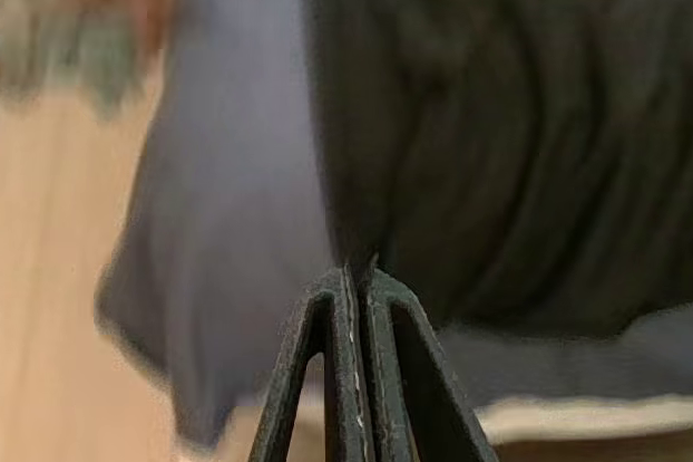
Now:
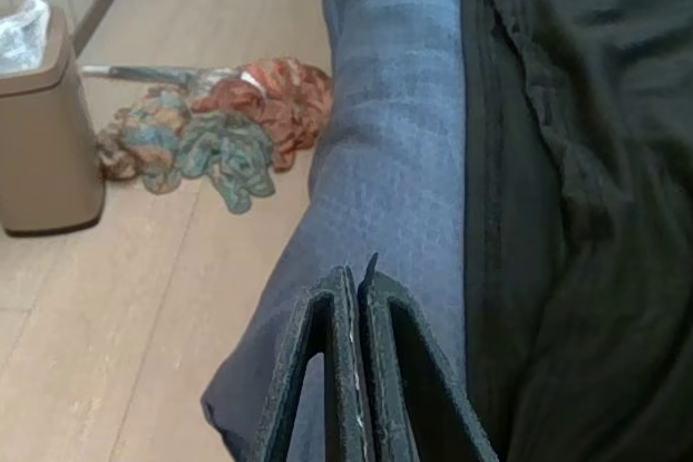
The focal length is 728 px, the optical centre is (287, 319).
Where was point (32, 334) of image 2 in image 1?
out of view
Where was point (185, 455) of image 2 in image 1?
[94, 369]
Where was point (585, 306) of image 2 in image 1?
[435, 164]
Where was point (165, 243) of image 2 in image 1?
[36, 158]
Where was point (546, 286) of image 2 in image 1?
[398, 150]
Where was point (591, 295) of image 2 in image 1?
[439, 153]
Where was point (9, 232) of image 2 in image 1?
out of view
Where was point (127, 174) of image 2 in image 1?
out of view
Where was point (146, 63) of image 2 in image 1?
out of view
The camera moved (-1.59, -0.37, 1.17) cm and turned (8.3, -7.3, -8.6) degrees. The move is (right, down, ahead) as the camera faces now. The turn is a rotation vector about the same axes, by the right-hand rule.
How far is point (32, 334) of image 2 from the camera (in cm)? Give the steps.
In image 1: out of view, so can't triangulate
Depth ≈ 117.2 cm
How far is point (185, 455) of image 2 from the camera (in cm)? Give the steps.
In image 1: (94, 369)
Lens distortion: small
With the camera's turn undone = (94, 369) rotated by (-8.3, 7.3, 8.6) degrees = (175, 451)
Shift in x = 175 - 185 = -10 px
Pixels from centre = 175 - 287 = -112 px
Depth = (focal length * move right - pixels from centre * move ahead) / shift = (728 * (-1.59) - (-112) * 1.17) / (-10) = (-1157.52 - (-131.04)) / (-10) = -1026.48 / (-10) = 102.6 cm
